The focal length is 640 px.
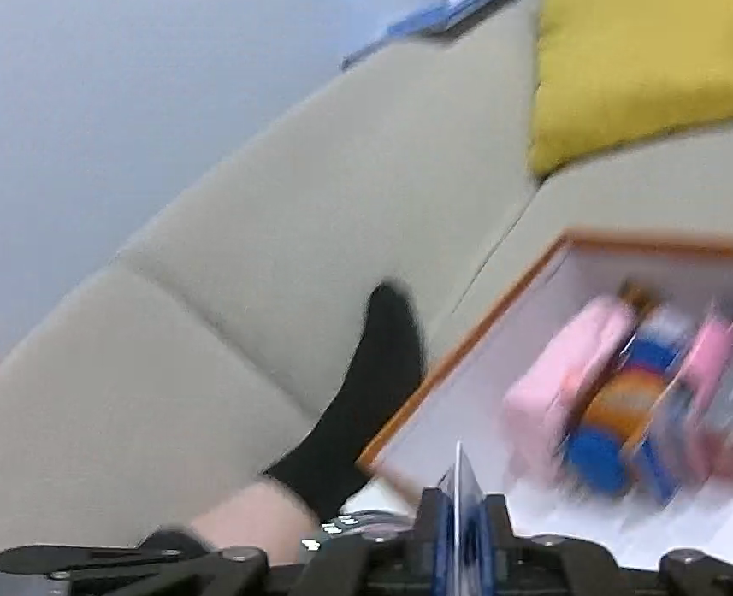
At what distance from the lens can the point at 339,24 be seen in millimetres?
1072

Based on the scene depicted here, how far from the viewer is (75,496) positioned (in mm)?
505

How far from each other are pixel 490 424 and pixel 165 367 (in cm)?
33.1

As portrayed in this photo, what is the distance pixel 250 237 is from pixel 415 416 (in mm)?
371

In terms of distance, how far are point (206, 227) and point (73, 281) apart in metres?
0.223

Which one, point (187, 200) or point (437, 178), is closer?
point (187, 200)

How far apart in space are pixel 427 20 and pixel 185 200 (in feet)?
1.672

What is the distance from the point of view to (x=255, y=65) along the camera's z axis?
955 mm

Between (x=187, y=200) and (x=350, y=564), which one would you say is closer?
(x=350, y=564)

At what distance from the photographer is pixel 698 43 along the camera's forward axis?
67.7 centimetres

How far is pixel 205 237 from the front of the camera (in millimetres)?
660

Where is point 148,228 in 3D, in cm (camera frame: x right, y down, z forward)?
(-24.1, -7.8, 67.4)

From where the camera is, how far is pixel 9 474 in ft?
1.616

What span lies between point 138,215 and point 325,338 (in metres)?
0.344

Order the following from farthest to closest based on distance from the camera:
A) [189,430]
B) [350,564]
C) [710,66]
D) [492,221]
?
1. [492,221]
2. [710,66]
3. [189,430]
4. [350,564]

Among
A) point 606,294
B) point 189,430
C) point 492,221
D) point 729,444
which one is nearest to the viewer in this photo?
point 729,444

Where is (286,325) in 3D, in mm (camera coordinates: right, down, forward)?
(-82, 27, 647)

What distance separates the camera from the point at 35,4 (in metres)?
0.722

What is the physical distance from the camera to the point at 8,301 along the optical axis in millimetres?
689

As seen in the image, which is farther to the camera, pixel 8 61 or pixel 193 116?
pixel 193 116

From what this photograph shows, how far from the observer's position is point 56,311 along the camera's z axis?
59.5 cm

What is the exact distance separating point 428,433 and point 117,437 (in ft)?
1.045

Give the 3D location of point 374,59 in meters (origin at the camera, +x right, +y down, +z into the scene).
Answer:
(0.002, -0.349, 0.894)
